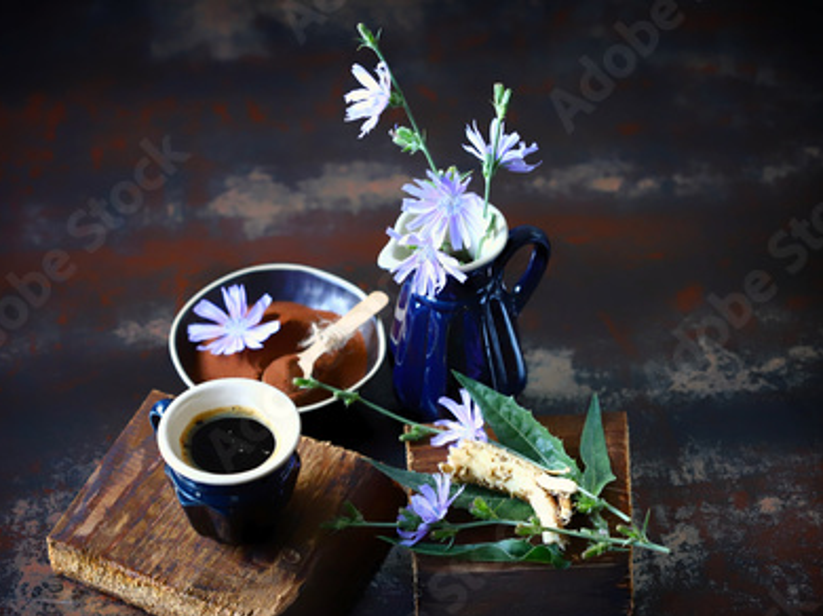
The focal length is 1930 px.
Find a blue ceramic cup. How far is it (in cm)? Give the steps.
Pixel: (231, 490)
Endpoints: (216, 380), (245, 541)
Span in the image = √((245 - 216)² + (541 - 380)²) = 164 px
Physical span ≈ 7.1 cm
Depth = focal length · physical span / span in the image = 1930 · 7.1 / 164 = 83.6 cm
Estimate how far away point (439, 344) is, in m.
0.89
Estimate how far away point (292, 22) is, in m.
1.17
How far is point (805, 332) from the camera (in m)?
0.98
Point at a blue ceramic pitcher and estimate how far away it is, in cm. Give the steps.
Pixel: (465, 328)
Endpoints: (402, 401), (547, 237)
Span in the image = √((547 - 402)² + (401 - 237)²) = 219 px
Physical span ≈ 10.2 cm
Depth = focal length · physical span / span in the image = 1930 · 10.2 / 219 = 89.9 cm
